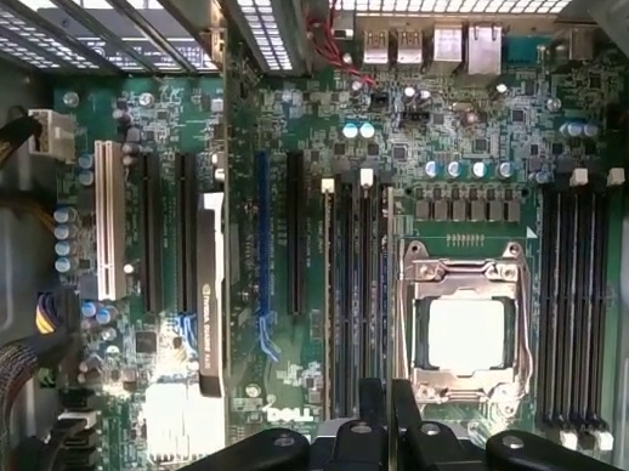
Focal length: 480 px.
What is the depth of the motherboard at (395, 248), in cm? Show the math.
Actual span ≈ 32.0 cm
Endpoints: (61, 279), (619, 228)
Apparent span = √((619 − 61)² + (279 − 228)²) = 560 px
Distance = focal length × actual span ÷ apparent span = 480 × 32.0 ÷ 560 = 27.4 cm
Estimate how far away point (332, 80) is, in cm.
26.6
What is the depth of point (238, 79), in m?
0.214
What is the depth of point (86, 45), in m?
0.219
